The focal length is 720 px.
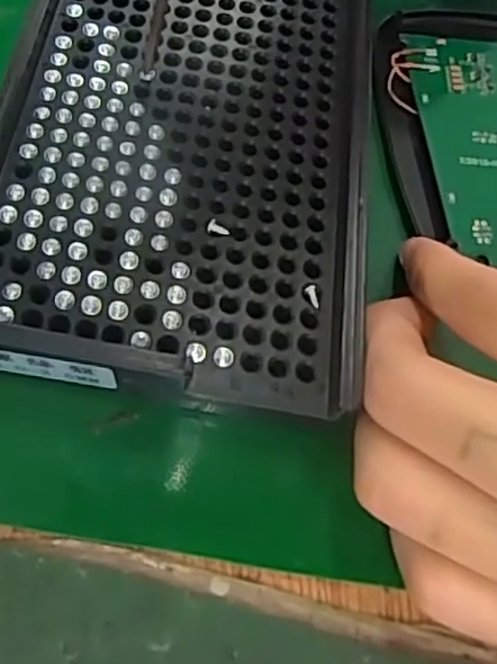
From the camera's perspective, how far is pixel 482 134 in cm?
19.9

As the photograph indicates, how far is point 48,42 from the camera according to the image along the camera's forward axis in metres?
0.178

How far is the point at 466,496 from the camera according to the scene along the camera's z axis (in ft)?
0.466

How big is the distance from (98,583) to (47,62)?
0.122 m

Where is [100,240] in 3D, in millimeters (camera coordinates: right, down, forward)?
(-34, -21, 162)

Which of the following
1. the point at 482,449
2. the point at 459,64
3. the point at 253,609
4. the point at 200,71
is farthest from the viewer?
the point at 459,64

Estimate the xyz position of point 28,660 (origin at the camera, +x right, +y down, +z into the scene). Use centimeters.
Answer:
(-4.2, 5.9, 14.8)

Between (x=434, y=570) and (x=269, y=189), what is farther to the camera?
(x=269, y=189)

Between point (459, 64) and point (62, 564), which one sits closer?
point (62, 564)

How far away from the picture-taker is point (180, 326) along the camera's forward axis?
15.9 cm

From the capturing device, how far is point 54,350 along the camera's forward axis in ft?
0.501

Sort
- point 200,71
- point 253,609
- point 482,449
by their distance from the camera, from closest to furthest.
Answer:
1. point 482,449
2. point 253,609
3. point 200,71

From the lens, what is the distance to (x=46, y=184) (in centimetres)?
16.4

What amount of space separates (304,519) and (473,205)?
0.089 m

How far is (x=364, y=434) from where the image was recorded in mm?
151

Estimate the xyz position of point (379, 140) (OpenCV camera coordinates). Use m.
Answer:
(0.037, -0.055, 0.201)

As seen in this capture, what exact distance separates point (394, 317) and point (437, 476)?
0.111 feet

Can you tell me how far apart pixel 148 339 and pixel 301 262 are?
4.0 cm

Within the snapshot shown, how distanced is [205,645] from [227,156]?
10.3cm

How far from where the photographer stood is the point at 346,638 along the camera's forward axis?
161 millimetres

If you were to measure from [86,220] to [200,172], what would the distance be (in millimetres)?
31

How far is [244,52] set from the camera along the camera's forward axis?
0.186 m

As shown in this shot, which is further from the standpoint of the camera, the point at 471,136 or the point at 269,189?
the point at 471,136
